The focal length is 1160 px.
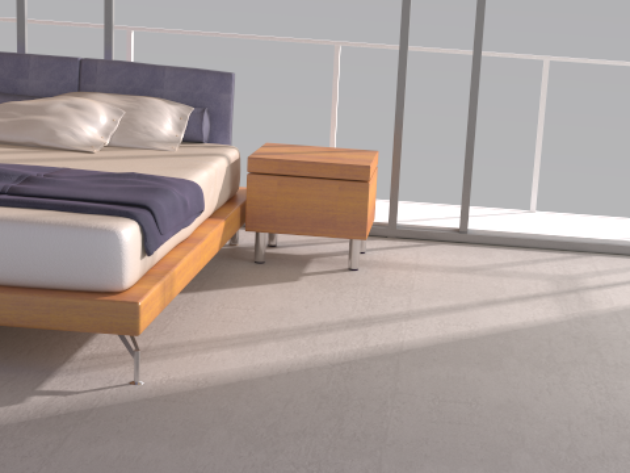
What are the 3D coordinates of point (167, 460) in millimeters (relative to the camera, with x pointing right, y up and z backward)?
(-451, -689, -3616)

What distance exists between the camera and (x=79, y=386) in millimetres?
4225

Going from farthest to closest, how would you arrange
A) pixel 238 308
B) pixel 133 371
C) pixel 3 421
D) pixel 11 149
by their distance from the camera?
pixel 11 149 → pixel 238 308 → pixel 133 371 → pixel 3 421

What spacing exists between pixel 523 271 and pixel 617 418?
219 cm

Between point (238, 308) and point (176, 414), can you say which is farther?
point (238, 308)

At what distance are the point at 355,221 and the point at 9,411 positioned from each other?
243cm

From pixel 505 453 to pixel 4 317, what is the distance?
6.09 feet

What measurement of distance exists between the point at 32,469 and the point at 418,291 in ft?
8.61

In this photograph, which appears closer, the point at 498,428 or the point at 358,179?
the point at 498,428

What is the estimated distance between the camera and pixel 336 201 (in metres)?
5.96

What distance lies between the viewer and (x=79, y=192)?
15.2 ft

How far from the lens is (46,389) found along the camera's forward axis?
419 centimetres

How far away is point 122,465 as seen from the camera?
357 cm

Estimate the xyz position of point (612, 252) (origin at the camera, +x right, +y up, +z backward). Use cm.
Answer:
(175, -10, -675)

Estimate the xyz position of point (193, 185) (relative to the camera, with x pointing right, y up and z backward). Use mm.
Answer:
(-522, 218, -5129)

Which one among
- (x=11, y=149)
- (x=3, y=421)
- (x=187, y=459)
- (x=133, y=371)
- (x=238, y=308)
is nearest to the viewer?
(x=187, y=459)

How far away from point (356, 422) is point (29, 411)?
1.09 m

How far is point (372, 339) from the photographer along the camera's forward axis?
492 cm

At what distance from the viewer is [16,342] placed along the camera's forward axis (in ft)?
15.4

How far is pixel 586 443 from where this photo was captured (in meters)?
3.86

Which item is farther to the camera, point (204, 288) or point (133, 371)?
point (204, 288)

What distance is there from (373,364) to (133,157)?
182 cm

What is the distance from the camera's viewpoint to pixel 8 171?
4.79m
